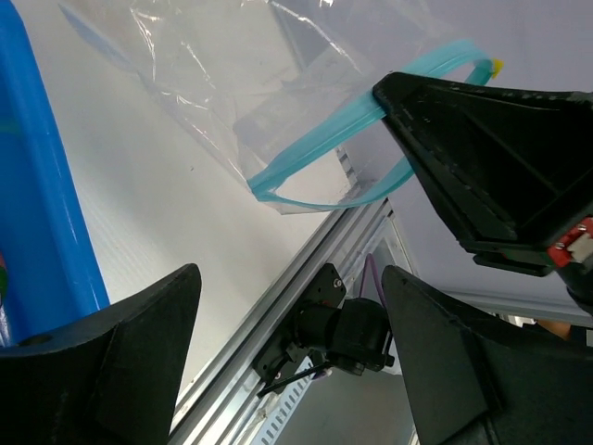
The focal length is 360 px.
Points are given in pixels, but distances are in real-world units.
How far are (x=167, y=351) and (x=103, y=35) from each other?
35.3 centimetres

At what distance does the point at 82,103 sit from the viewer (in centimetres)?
33.0

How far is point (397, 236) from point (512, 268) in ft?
1.972

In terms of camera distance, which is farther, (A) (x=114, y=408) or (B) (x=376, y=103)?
(B) (x=376, y=103)

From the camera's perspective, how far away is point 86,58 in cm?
33.2

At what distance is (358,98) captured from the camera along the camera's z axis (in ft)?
0.502

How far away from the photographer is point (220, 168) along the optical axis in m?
0.437

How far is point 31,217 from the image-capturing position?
225 millimetres

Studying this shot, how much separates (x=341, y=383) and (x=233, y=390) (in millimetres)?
230

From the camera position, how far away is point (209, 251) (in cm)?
42.7

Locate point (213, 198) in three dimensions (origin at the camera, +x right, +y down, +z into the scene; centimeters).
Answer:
(-10.0, -3.2, 43.1)

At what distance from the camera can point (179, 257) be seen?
39.9cm

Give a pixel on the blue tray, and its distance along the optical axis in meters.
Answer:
(37, 185), 0.206 meters

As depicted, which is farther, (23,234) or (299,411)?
(299,411)

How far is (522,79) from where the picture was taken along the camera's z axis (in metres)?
0.455

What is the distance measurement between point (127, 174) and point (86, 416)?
33.0cm

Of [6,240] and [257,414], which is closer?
[6,240]

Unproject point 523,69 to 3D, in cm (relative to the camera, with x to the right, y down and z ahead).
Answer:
(28.3, -19.6, 44.9)
